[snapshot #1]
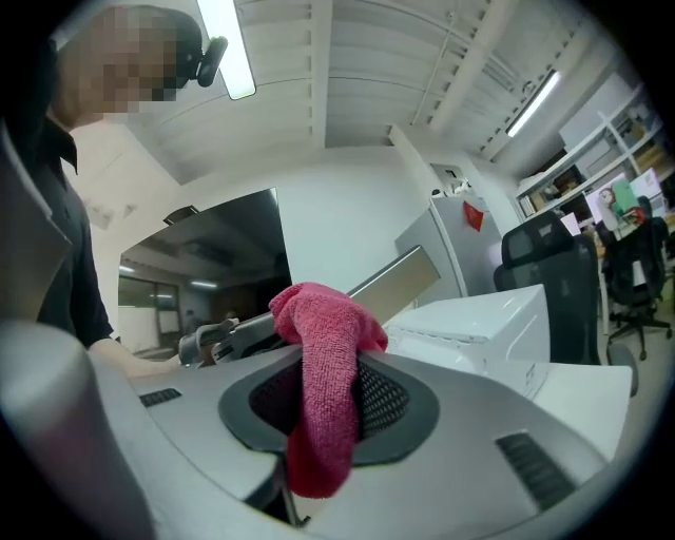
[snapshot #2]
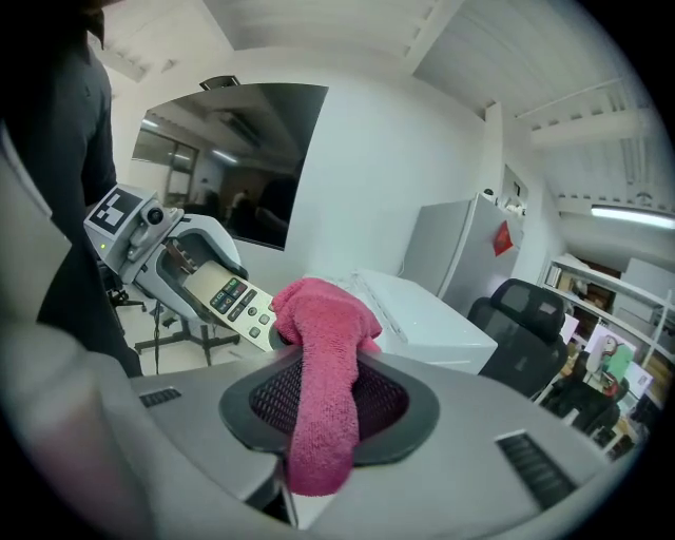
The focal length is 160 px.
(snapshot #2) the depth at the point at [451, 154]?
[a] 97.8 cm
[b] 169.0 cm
[a]

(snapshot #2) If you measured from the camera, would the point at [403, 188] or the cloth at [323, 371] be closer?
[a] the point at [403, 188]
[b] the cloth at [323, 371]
[b]

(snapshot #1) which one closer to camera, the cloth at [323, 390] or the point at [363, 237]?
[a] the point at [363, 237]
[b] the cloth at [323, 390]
[b]

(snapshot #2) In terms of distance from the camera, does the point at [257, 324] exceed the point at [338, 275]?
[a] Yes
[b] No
[b]

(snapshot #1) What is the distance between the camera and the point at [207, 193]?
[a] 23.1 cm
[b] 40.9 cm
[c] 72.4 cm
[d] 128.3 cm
[d]

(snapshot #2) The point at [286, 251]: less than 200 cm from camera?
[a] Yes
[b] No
[a]

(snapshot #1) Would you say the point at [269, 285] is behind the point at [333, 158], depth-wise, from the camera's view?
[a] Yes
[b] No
[b]

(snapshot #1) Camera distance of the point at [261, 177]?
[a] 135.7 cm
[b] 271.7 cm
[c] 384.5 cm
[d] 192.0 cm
[a]

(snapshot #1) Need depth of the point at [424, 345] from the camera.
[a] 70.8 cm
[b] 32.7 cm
[b]

